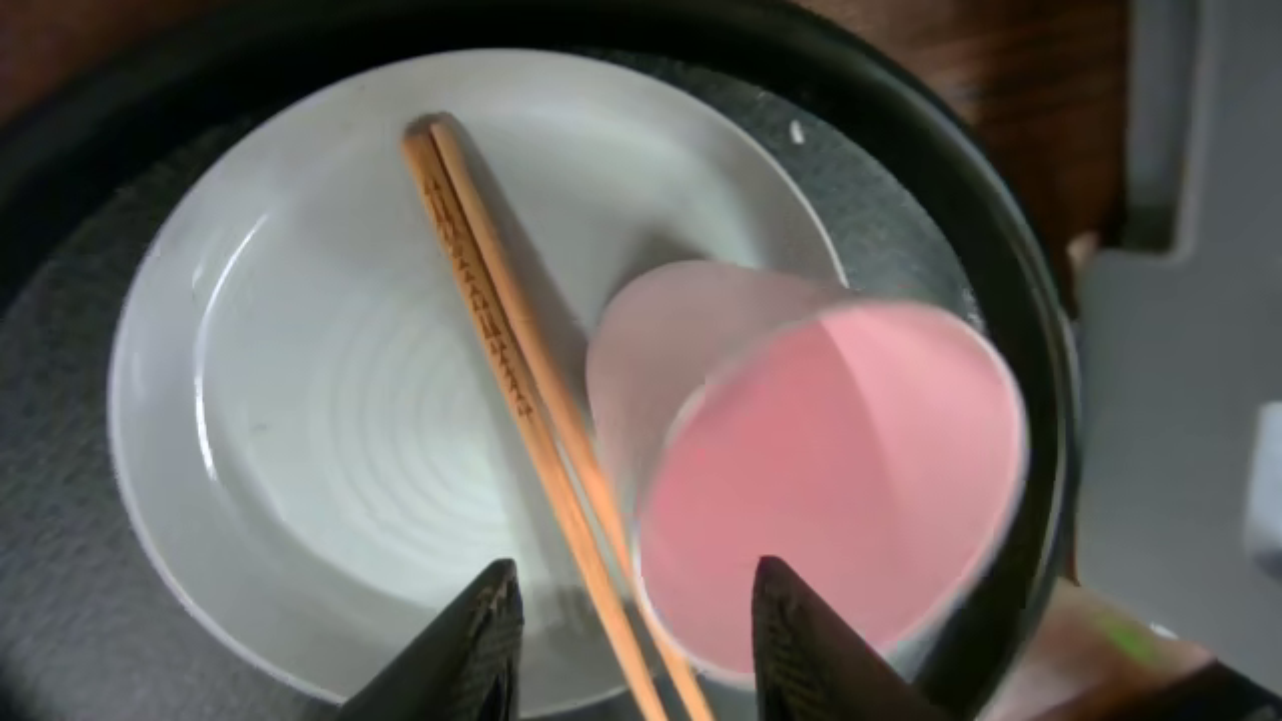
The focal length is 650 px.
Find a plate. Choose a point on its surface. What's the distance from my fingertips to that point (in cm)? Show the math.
Where the fingertips would meet: pixel (636, 592), depth ≈ 9.5 cm
Plate: pixel (331, 491), depth ≈ 18.0 cm
Forward = object depth - fingertip depth = 18.0 - 9.5 = 8.5 cm
Right of the fingertips ≈ -8.6 cm
Down from the fingertips ≈ 0.2 cm
Distance = sqrt(forward^2 + right^2 + down^2) = sqrt(8.5^2 + (-8.6)^2 + 0.2^2) = 12.1 cm
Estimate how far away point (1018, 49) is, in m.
0.194
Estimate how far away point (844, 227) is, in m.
0.195
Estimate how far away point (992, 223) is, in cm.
19.1
